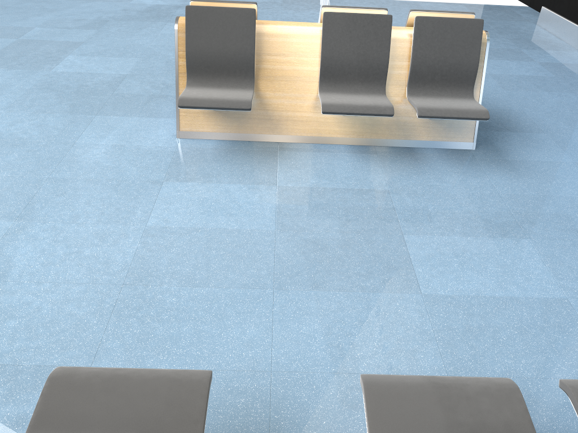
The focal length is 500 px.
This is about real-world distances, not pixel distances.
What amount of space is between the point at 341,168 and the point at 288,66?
0.86 metres

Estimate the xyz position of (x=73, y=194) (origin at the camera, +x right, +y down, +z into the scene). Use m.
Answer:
(-1.33, -0.13, 3.08)

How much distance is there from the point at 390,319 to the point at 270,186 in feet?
4.24

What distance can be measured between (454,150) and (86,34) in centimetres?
448

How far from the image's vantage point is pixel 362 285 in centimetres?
253

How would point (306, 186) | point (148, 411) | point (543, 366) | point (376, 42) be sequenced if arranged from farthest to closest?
1. point (376, 42)
2. point (306, 186)
3. point (543, 366)
4. point (148, 411)

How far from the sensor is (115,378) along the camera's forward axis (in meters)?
1.53

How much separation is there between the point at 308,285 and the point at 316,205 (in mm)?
733

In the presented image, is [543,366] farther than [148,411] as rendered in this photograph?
Yes

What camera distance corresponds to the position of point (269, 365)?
82.6 inches

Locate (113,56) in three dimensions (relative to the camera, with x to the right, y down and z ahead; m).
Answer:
(-1.84, -1.68, 5.26)

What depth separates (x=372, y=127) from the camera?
3.79 metres

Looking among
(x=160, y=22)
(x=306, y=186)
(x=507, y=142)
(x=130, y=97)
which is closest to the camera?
(x=306, y=186)

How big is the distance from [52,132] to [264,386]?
277 centimetres

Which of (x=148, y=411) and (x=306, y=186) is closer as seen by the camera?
(x=148, y=411)

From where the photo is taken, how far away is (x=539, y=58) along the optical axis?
591cm

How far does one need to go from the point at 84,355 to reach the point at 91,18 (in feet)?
18.4

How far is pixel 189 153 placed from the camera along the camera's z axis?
359 cm

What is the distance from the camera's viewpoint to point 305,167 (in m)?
3.49

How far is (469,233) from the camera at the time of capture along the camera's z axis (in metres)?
2.94

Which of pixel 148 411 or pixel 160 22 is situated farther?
pixel 160 22

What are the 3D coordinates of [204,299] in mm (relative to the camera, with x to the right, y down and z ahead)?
(-404, 398, 2395)

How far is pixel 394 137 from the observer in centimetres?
381
